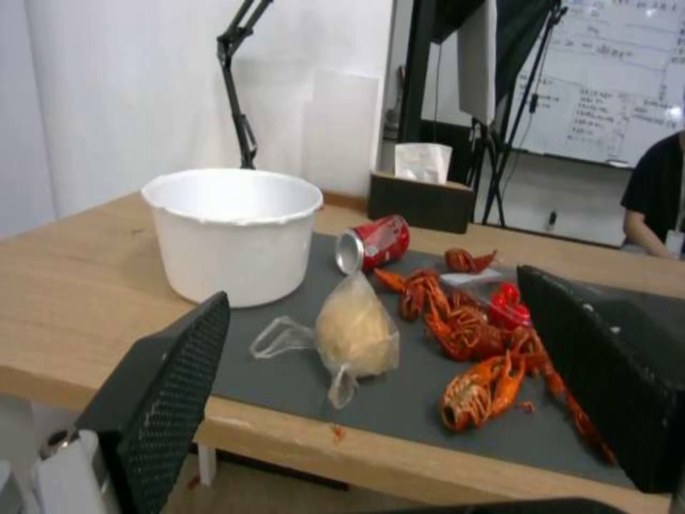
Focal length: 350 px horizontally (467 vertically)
Measure the straight-line distance from the bowl at (232,232) to the can at (374,243). 0.236 m
Out of the small bag at (357,331) and the bowl at (232,232), which one is the farther away? the bowl
How far does the camera sit from the point at (422,185)? 0.765 m
Depth of the can at (374,243) from the viewer? 0.541 m
Let me know the depth of the point at (3,195). 0.850 m
So how far away from us is the point at (477,98) in this picture? 1.377 m
Are the camera and the point at (439,183) more than 1.4 m apart? True or false? false
